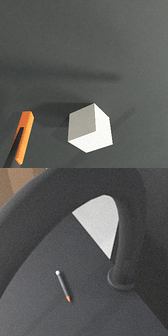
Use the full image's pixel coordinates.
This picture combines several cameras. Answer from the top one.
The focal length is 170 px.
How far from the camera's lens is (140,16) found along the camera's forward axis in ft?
0.322

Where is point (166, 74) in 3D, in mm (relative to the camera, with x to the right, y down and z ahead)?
(65, -7, 130)

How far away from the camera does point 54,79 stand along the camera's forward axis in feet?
0.438

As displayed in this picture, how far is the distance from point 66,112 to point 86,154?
0.327ft

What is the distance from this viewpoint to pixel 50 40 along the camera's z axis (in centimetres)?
11.0

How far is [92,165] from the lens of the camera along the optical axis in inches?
10.23

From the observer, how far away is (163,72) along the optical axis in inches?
5.07

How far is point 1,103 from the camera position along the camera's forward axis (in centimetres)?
15.4

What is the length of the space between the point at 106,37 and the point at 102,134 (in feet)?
0.259

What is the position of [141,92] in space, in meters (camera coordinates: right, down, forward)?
(0.050, 0.007, 0.144)

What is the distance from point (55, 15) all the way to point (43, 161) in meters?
0.213

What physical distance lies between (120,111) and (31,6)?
4.62 inches

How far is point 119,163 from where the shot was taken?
25.9cm

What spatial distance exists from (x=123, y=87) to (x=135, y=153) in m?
0.139

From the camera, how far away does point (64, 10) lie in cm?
9.6

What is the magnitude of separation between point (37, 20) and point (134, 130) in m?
0.152

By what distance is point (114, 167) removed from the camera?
269 millimetres

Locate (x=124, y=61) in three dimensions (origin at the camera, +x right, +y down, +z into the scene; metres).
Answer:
(0.029, -0.016, 0.121)
